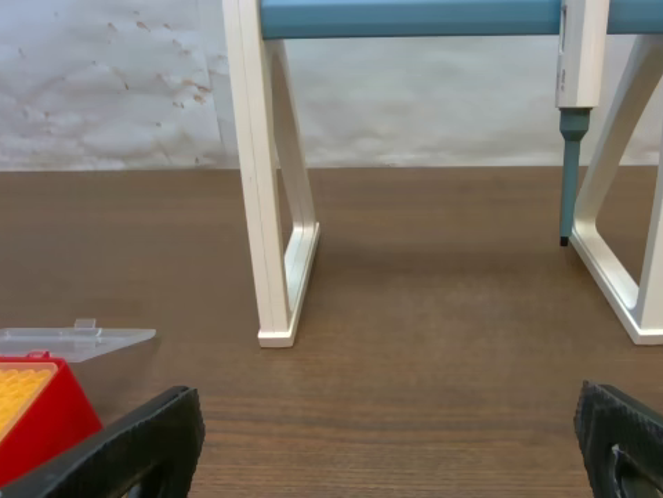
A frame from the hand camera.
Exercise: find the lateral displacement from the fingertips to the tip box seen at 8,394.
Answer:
0.210 m left
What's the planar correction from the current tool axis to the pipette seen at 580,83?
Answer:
0.104 m right and 0.037 m up
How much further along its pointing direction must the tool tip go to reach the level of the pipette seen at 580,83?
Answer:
0.200 m
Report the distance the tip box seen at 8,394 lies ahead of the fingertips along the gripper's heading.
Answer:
0.102 m
